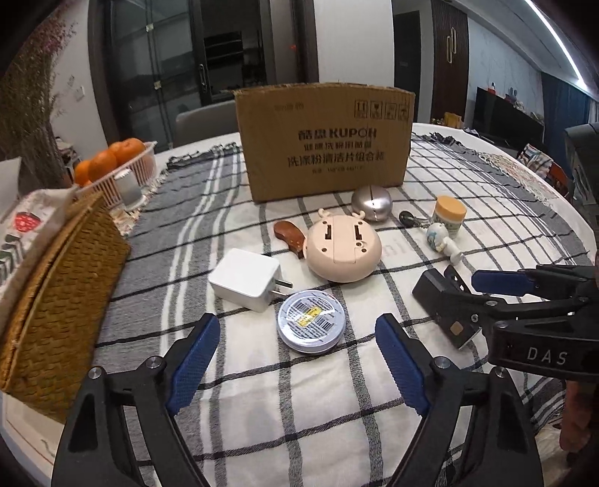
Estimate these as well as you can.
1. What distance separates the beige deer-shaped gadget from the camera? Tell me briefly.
Maybe 0.188 metres.
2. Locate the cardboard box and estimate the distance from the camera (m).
column 324, row 141, 0.253 metres
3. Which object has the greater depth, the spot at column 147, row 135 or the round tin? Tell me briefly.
My answer is the spot at column 147, row 135.
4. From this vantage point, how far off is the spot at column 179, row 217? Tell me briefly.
0.301 metres.
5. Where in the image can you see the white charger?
column 245, row 279
